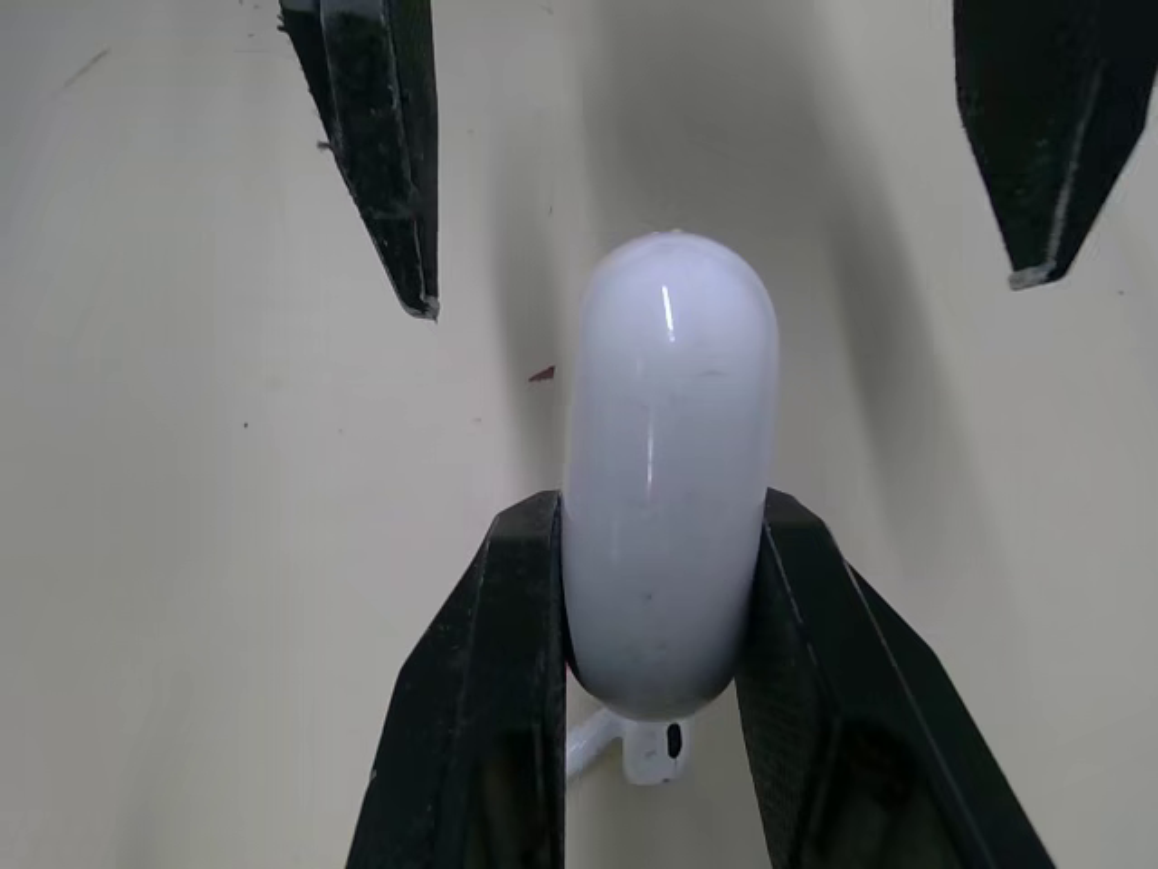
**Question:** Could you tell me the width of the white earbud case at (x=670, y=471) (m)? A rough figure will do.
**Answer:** 0.02m.

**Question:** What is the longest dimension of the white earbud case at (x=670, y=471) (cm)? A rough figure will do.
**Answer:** 5cm.

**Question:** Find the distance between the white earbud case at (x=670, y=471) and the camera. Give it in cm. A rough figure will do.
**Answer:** 7cm.

